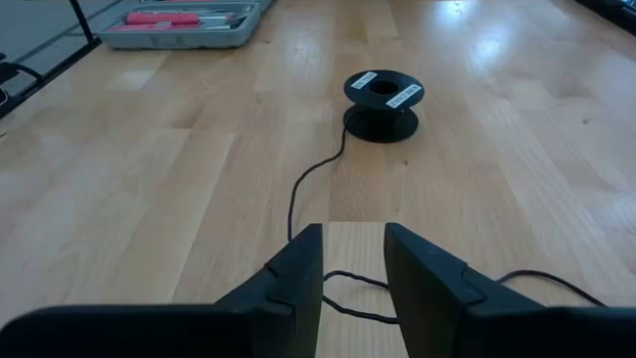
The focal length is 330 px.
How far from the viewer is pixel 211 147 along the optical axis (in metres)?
0.291

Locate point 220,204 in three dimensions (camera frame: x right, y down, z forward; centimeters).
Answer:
(-7.0, 1.8, 24.1)

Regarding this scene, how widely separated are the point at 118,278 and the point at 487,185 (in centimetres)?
25.6

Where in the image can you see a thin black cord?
[297, 183]

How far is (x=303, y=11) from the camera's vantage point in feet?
1.810

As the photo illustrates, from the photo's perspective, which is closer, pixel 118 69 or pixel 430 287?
pixel 430 287

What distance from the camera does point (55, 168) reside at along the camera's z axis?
27.8 centimetres

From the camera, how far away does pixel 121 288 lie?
0.641ft

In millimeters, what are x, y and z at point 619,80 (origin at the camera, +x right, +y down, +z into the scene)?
(322, -105, 349)

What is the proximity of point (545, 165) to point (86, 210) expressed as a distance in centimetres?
35.0

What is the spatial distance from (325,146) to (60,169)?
0.727 ft

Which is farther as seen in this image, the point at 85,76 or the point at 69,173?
the point at 85,76

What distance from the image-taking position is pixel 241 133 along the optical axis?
30.4 cm

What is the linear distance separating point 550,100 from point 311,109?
23.8cm

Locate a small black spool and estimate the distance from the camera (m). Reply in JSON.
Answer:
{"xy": [385, 104], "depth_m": 0.265}

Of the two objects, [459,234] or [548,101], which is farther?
[548,101]

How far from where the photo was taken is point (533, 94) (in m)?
0.334

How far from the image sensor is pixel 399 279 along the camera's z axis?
8.9 centimetres

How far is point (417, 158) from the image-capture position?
0.270 meters
